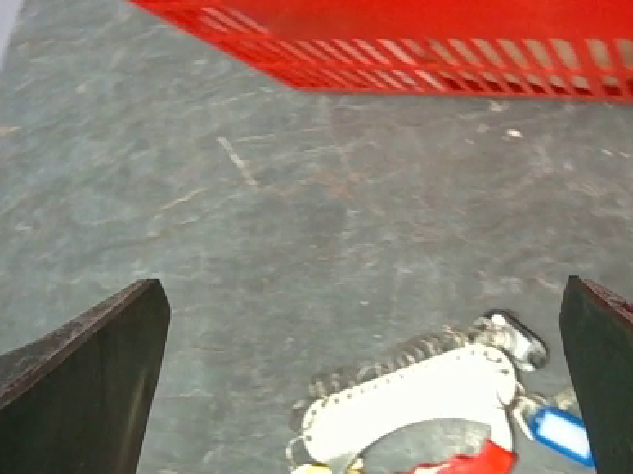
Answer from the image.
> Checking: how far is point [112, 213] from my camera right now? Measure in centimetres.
65.2 centimetres.
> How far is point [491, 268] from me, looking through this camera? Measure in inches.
18.0 inches.
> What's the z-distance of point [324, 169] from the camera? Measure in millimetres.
544 millimetres.
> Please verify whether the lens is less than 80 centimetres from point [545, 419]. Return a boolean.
True
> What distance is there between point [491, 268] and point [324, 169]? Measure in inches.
6.2 inches.
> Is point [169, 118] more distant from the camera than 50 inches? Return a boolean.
False
